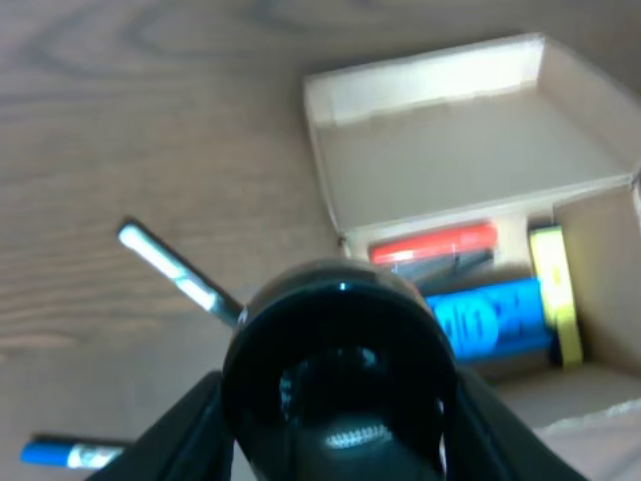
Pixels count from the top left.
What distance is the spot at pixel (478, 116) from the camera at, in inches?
The depth is 13.2 inches.
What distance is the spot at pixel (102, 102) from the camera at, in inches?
The spot at pixel (102, 102) sits about 14.9 inches away.
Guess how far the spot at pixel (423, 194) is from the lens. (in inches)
I'd say 11.1 inches.
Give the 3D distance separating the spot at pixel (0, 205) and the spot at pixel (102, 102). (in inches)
It's about 4.8 inches.
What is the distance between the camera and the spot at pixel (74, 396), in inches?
Depth: 14.2 inches.
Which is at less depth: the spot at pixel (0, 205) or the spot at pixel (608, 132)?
Should be the spot at pixel (608, 132).
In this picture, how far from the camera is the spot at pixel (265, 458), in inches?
Looks like 3.4 inches.
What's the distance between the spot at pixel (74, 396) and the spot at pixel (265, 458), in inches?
About 13.6 inches apart.
